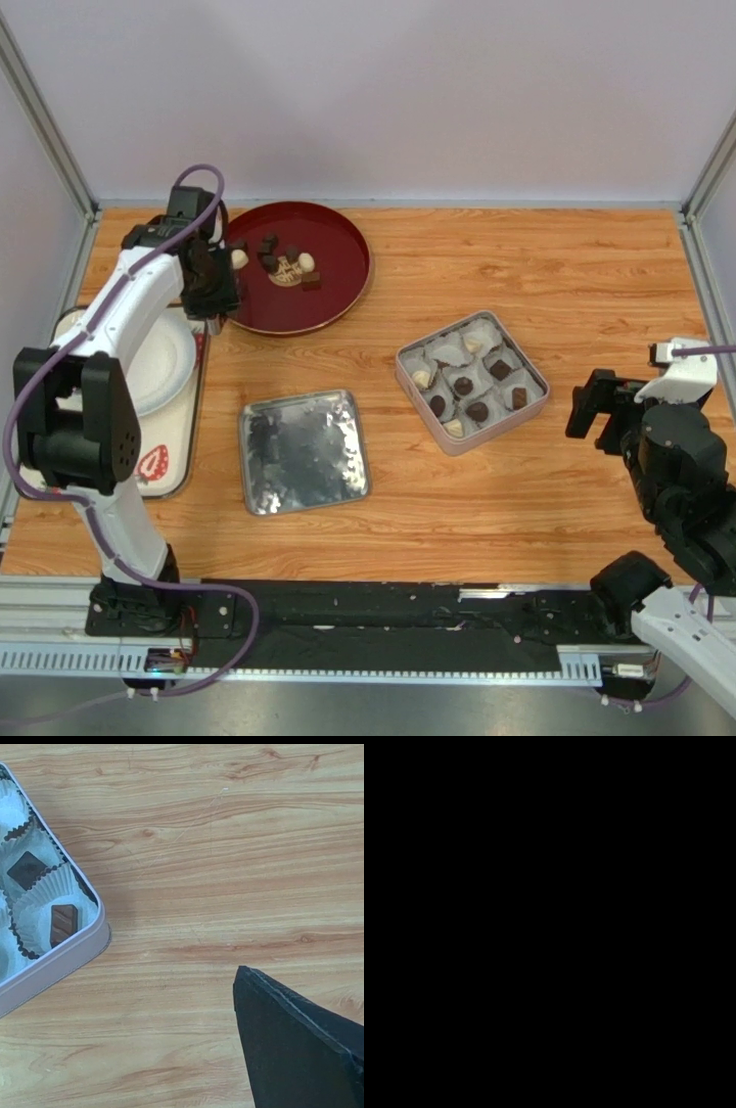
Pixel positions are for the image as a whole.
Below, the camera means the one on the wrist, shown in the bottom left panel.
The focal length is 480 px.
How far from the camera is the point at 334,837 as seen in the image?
0.43m

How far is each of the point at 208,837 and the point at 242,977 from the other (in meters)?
0.30

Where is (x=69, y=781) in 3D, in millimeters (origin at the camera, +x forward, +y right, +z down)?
(450, -108, -139)

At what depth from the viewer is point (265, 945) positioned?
396 millimetres

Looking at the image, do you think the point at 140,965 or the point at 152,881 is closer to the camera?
the point at 140,965

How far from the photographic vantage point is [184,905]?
407 millimetres

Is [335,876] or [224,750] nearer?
[335,876]

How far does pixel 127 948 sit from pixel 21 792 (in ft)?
0.53

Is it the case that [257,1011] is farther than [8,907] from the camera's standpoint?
No

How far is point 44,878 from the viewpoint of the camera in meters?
0.39

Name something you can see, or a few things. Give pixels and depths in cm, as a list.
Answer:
- worktop (312,825): 43.6 cm
- tin (81,960): 37.2 cm

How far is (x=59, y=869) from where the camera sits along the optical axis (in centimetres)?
38.2

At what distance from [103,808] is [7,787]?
0.289 feet

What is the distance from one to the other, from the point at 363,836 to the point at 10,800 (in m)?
0.30

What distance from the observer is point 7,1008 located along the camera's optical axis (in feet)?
1.17

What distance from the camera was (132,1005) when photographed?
1.231ft

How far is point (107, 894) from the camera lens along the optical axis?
40.9 cm

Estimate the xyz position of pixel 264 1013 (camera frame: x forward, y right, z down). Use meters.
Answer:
(0.124, 0.020, 0.022)
